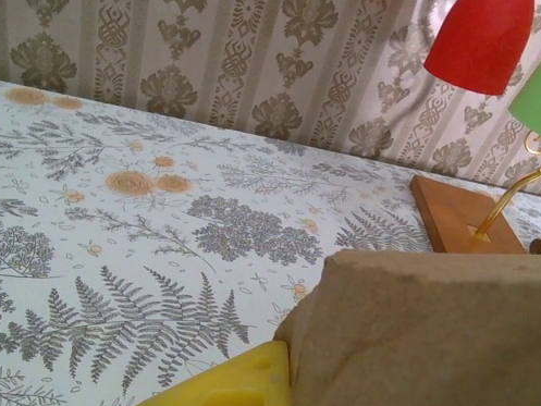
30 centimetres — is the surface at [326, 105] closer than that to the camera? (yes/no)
no
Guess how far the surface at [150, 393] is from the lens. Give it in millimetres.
250 millimetres
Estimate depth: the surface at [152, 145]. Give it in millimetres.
468 millimetres
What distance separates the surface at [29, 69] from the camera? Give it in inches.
19.8 inches
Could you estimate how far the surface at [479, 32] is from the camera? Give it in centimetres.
36.9 centimetres
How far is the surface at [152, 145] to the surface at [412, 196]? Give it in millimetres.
328 millimetres
